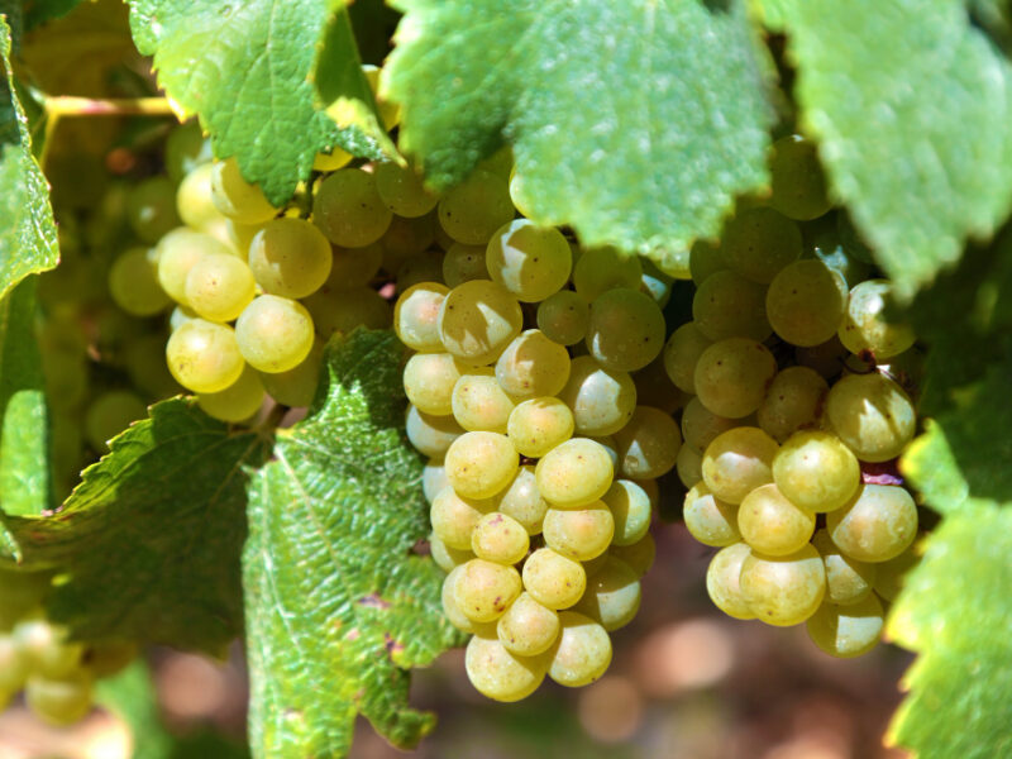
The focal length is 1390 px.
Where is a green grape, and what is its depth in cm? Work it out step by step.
Pixel: (870, 415)
Edges: (836, 382), (903, 447)
Apparent size = √((903 - 836)² + (447 - 382)²) = 93 px
True size ≈ 1.5 cm
Distance = focal length · true size / apparent size = 1390 · 1.5 / 93 = 22.4 cm
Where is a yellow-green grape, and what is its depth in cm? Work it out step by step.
Pixel: (874, 523)
Edges: (833, 539), (916, 507)
Apparent size = √((916 - 833)² + (539 - 507)²) = 89 px
True size ≈ 1.4 cm
Distance = focal length · true size / apparent size = 1390 · 1.4 / 89 = 21.9 cm
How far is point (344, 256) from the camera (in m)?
0.26
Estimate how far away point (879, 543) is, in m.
0.22
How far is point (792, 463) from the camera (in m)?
0.22
